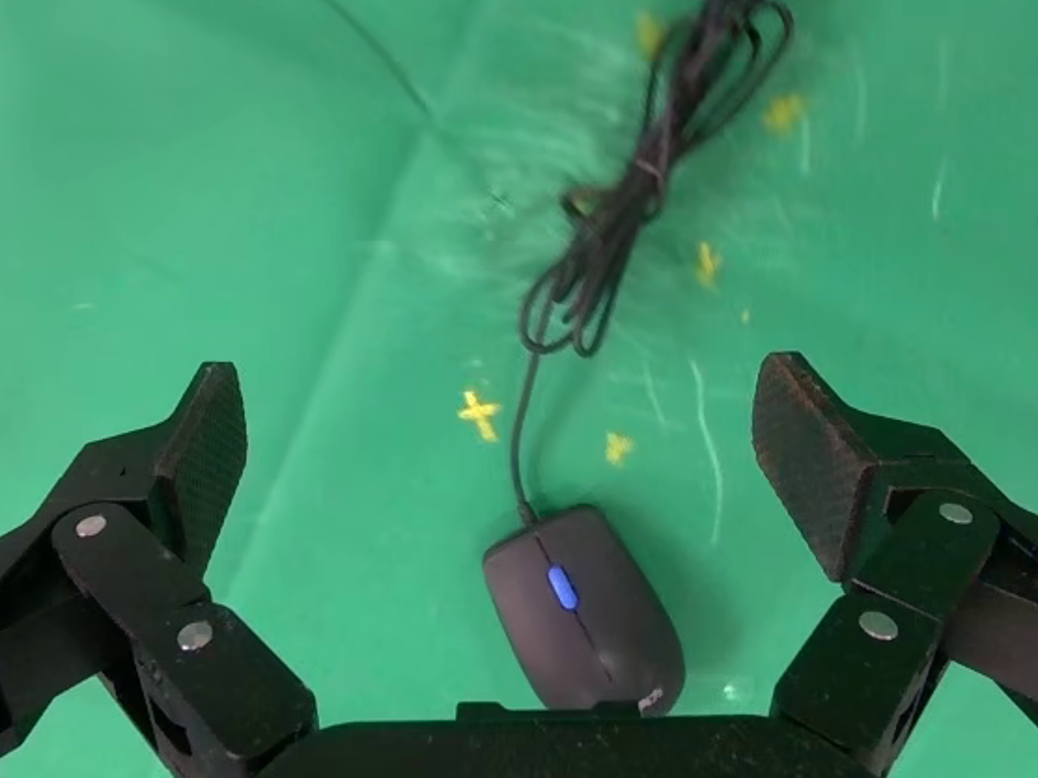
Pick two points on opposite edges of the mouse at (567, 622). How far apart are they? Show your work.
True size ~ 5.8 cm
Opposite edges: (514, 649), (647, 582)
Size in pixels = sqrt((647 - 514)**2 + (649 - 582)**2) = 149 px
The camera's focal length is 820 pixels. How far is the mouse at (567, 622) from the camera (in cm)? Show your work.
Distance from the camera = focal length * true size / size in pixels = 820 * 5.8 / 149 = 31.9 cm
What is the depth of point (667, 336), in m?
0.305
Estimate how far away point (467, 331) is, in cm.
29.5
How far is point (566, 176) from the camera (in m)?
0.281
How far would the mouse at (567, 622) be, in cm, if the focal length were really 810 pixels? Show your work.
Distance from the camera = focal length * true size / size in pixels = 810 * 5.8 / 149 = 31.5 cm
